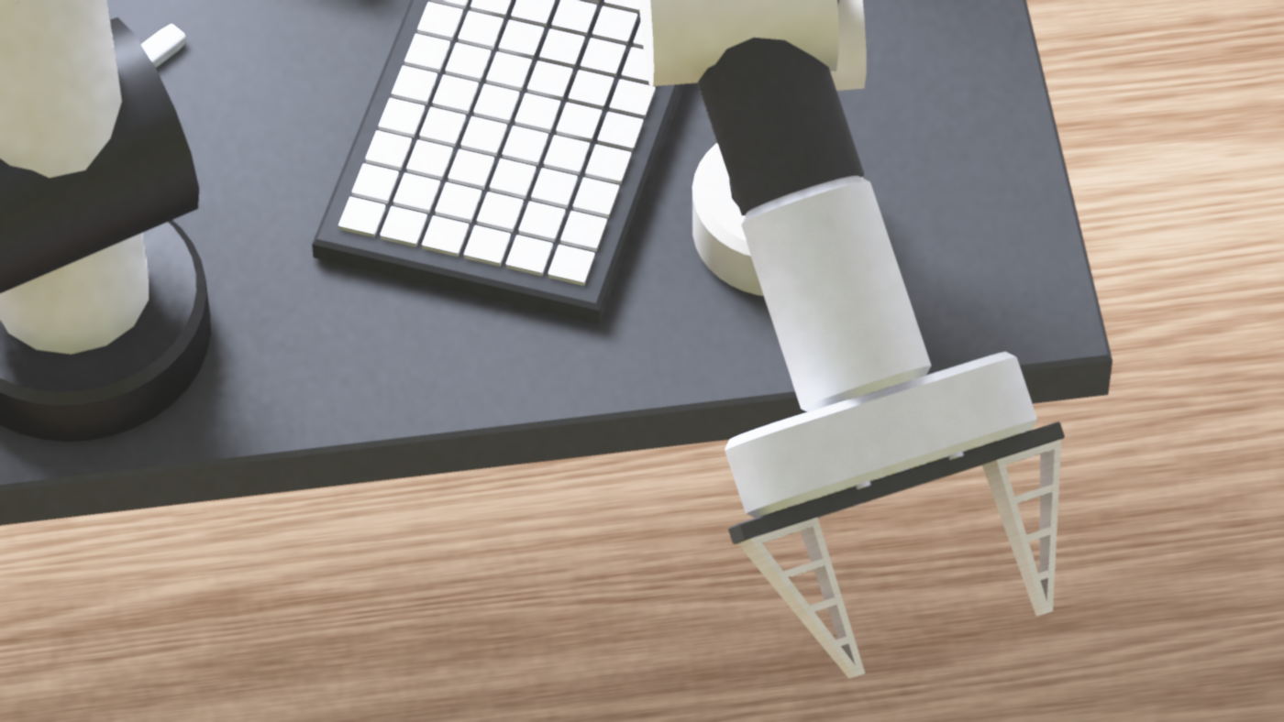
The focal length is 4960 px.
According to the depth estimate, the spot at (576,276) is 2.14 metres from the camera.
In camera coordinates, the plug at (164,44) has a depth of 2.22 metres.
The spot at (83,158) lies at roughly 1.99 metres from the camera.
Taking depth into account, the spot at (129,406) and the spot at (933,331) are 0.35 metres apart.
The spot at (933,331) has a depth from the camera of 2.14 metres.
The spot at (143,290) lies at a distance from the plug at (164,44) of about 0.17 metres.
